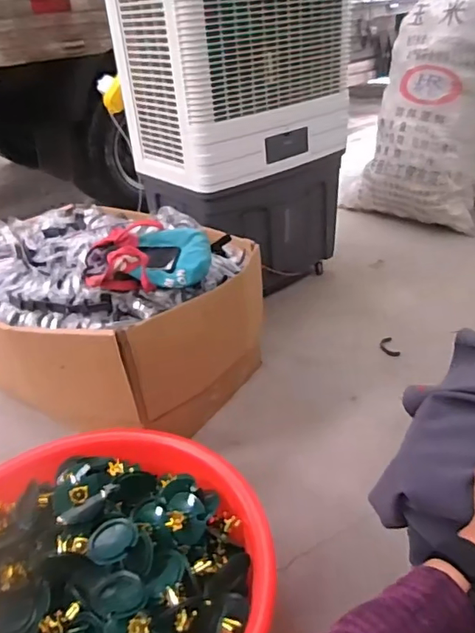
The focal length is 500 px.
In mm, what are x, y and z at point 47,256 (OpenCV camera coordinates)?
(-439, -139, 1163)

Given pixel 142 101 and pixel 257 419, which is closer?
pixel 257 419

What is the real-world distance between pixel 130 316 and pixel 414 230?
138.7 centimetres

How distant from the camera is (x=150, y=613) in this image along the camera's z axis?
69.0 cm

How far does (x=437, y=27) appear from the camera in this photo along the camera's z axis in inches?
69.67

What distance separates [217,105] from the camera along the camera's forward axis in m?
1.21

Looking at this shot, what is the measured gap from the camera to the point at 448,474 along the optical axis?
451 millimetres

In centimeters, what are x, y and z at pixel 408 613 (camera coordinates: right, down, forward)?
(11.5, 19.9, 33.8)

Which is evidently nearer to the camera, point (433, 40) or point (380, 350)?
point (380, 350)

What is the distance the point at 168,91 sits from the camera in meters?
1.25

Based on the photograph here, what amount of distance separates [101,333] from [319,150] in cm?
89.7

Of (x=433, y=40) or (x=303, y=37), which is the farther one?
(x=433, y=40)

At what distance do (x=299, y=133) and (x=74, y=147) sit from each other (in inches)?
42.87

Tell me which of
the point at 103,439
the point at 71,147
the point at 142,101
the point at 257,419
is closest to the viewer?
the point at 103,439

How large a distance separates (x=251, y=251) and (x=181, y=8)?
21.64 inches

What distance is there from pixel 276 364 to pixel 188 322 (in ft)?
1.48

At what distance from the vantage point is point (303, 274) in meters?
1.72

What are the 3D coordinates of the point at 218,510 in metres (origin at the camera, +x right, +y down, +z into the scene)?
(-0.031, 0.324, 0.839)

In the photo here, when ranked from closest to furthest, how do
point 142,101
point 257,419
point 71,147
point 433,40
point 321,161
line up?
point 257,419
point 142,101
point 321,161
point 433,40
point 71,147

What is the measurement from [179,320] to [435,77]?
139.0 cm

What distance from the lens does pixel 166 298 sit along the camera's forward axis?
985mm

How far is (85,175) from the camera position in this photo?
2.12 m

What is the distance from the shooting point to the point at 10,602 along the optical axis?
700mm
